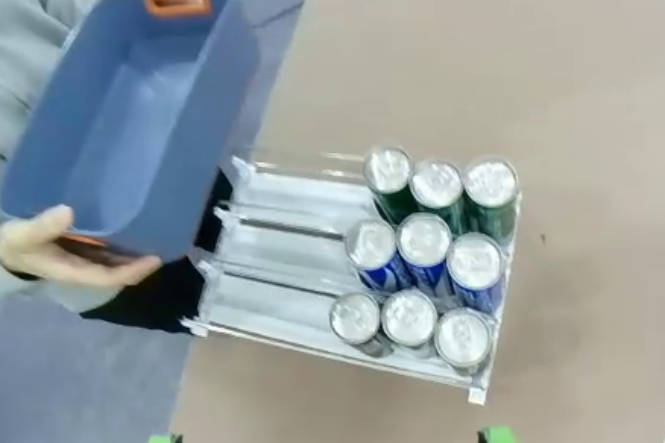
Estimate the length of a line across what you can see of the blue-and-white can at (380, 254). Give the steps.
Physical size: about 4.4 cm
Edges: (353, 265), (396, 249)
Apparent size = sqrt((396 - 353)^2 + (265 - 249)^2) = 46 px
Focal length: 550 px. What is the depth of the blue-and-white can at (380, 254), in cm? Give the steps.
Distance = focal length * physical size / apparent size = 550 * 4.4 / 46 = 52.6 cm
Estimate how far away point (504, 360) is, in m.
0.594
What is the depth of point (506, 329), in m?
0.602
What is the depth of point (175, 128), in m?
0.422
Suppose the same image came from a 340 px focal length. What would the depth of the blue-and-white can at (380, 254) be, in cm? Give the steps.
Distance = focal length * physical size / apparent size = 340 * 4.4 / 46 = 32.5 cm
